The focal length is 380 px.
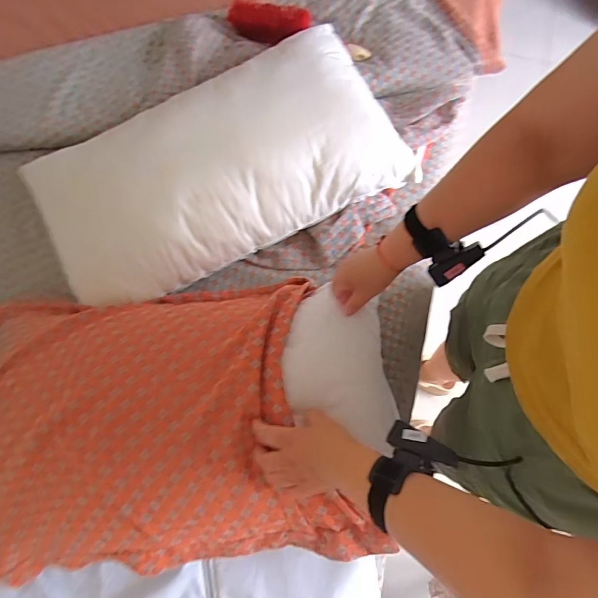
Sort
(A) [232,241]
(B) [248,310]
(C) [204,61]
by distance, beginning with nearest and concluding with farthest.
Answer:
1. (B) [248,310]
2. (A) [232,241]
3. (C) [204,61]

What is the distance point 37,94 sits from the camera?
763 mm

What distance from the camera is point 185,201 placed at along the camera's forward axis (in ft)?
2.02

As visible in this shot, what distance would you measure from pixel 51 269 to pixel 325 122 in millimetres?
580

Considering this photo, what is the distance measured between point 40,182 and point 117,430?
0.47 m

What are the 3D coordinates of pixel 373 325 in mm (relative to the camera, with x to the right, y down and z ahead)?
(116, 42, 589)

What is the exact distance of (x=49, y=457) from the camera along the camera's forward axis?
0.50m

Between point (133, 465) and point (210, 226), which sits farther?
point (210, 226)

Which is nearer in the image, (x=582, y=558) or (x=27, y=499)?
(x=582, y=558)

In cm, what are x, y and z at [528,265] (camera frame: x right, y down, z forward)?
(26.7, -3.9, 44.0)

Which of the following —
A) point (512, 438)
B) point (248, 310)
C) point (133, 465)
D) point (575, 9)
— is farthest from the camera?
point (575, 9)

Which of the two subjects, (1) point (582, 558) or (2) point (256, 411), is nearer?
(1) point (582, 558)

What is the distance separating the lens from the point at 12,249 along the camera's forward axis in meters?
0.74

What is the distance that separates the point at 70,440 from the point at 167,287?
27.3 centimetres

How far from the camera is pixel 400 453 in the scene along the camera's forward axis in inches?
15.79

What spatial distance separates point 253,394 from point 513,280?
351 mm

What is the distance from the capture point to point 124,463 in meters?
0.49

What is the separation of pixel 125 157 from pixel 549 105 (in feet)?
1.94

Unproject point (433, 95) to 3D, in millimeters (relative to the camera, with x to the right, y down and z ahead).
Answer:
(275, -417, 772)

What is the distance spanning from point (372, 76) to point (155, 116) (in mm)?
449

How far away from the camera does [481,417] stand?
49.5 centimetres

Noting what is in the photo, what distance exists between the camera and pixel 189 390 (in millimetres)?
515

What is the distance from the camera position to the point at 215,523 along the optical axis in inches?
19.52
